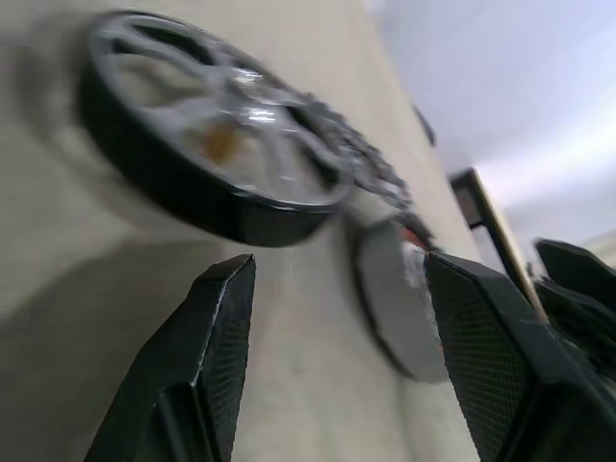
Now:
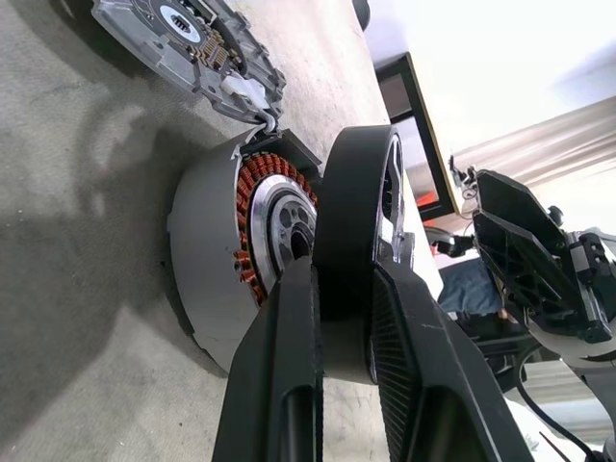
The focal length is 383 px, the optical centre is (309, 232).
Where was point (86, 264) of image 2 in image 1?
[322, 277]
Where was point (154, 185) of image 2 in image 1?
[340, 242]
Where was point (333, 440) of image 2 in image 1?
out of view
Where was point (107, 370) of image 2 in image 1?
[337, 340]
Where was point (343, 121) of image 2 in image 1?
[431, 221]
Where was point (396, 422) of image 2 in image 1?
on the gripper
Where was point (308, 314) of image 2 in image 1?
on the gripper
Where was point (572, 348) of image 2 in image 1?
out of view
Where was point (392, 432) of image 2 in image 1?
on the gripper
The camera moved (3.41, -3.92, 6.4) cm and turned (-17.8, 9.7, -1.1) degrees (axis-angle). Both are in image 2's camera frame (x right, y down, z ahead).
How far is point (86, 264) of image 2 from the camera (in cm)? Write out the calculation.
Same point in image 1: (322, 277)
Lens distortion: small
Without the rotation = (322, 277) rotated by (17.8, -9.7, 1.1) degrees = (256, 156)
Disparity in x = 256 - 86 = 170 px
Pixels from centre = 256 - 309 = -53 px
Depth = (focal length * move right - pixels from centre * move ahead) / disparity = (383 * 3.41 - (-53) * 6.4) / 170 = (1306.03 - (-339.2)) / 170 = 1645.23 / 170 = 9.7 cm
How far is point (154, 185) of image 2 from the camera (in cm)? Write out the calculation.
Same point in image 1: (340, 242)
Lens distortion: small
Without the rotation = (340, 242) rotated by (17.8, -9.7, 1.1) degrees = (275, 120)
Disparity in x = 275 - 154 = 121 px
Pixels from centre = 275 - 309 = -34 px
Depth = (focal length * move right - pixels from centre * move ahead) / disparity = (383 * 3.41 - (-34) * 6.4) / 121 = (1306.03 - (-217.6)) / 121 = 1523.63 / 121 = 12.6 cm
